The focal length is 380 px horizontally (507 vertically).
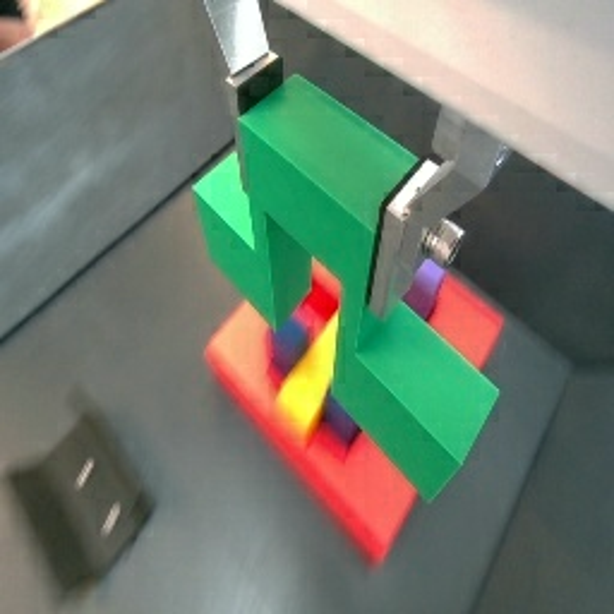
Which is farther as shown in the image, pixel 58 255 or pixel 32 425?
pixel 58 255

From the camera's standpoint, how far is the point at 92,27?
492 mm

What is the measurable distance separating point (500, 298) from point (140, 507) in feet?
1.484

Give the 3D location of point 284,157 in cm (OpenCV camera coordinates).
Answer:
(-0.6, -4.0, 13.2)

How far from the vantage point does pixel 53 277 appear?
0.488 metres

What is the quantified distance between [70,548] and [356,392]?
0.331 meters

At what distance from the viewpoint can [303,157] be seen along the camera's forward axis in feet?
0.431

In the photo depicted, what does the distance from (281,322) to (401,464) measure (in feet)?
0.283

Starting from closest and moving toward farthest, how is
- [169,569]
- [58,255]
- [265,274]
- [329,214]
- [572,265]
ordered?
[329,214]
[265,274]
[169,569]
[572,265]
[58,255]

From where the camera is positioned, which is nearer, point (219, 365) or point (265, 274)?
point (265, 274)

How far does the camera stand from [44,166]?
1.563 feet

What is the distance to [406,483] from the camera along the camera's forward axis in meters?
0.339

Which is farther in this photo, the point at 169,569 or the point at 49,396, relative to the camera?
the point at 49,396

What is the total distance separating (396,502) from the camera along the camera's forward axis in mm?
332

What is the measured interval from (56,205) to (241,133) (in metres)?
0.455

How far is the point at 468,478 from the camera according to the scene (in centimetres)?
39.1

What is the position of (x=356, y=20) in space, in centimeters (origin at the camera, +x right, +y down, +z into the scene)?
(1.1, -4.4, 7.6)

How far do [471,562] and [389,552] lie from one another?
7.9cm

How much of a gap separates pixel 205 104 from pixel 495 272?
1.505 ft

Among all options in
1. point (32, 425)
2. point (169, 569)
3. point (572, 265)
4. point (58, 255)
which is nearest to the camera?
point (169, 569)

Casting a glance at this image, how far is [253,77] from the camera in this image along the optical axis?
13.8 cm

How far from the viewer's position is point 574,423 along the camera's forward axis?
0.393 m

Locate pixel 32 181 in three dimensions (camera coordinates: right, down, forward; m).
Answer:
(-0.340, -0.120, 0.471)
